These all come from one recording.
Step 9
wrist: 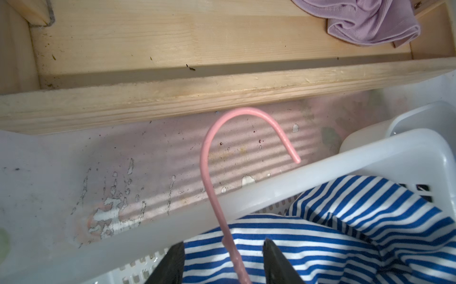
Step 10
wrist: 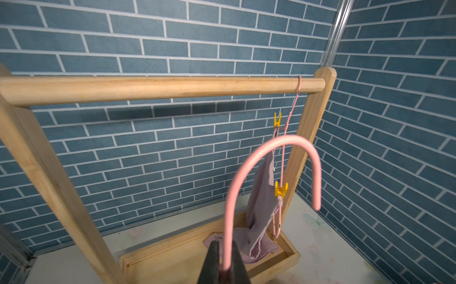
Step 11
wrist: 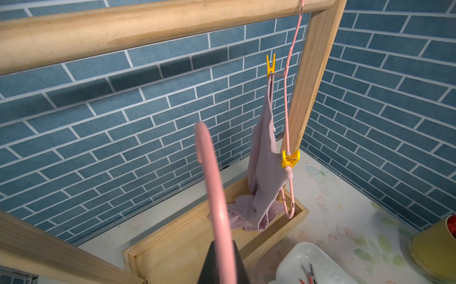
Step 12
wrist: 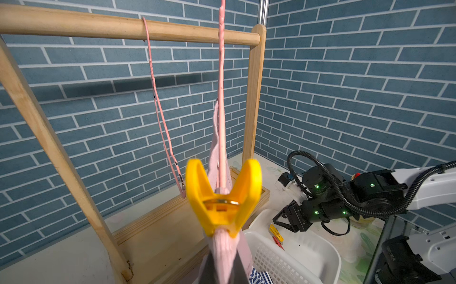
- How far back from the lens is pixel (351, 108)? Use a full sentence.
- Relative to the camera, pixel (351, 108) sits at a depth of 25.1 inches.
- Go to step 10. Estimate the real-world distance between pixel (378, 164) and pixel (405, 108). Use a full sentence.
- The segment joining pixel (378, 164) and pixel (405, 108) has a length of 7.4 inches.
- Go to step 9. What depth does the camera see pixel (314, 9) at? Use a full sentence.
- Seen from the camera, pixel (314, 9) lies at a depth of 8.5 inches.
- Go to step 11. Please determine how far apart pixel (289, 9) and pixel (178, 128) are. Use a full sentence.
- In the real scene, pixel (289, 9) and pixel (178, 128) are separated by 16.7 inches, point to point.
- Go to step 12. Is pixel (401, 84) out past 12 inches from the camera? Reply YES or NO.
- YES
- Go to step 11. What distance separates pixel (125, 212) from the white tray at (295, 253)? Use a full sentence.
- A straight line from pixel (125, 212) to the white tray at (295, 253) would be 24.7 inches long.
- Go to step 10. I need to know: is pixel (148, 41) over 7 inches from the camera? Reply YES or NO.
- YES
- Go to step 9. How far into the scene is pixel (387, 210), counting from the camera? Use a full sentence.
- The distance between the camera and pixel (387, 210) comes out to 5.9 inches.
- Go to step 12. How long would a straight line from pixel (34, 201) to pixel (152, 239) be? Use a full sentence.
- A string stretched from pixel (34, 201) to pixel (152, 239) would measure 14.7 inches.
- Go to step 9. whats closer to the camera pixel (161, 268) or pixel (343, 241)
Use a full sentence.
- In the depth comparison of pixel (161, 268) and pixel (343, 241), the closer one is pixel (161, 268).
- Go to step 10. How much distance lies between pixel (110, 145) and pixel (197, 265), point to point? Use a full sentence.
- Measured in 3D, the distance from pixel (110, 145) to pixel (197, 265) is 18.4 inches.
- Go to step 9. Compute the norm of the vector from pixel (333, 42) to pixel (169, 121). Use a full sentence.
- A string stretched from pixel (333, 42) to pixel (169, 121) would measure 10.1 inches.
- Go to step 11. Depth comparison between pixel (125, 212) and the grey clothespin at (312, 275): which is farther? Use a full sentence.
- Of pixel (125, 212) and the grey clothespin at (312, 275), the camera is farther from pixel (125, 212).
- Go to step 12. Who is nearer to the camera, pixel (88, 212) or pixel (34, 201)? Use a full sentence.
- In the comparison between pixel (88, 212) and pixel (34, 201), the closer to the camera is pixel (88, 212).
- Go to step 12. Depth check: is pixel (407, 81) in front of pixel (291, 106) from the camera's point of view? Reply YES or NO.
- YES
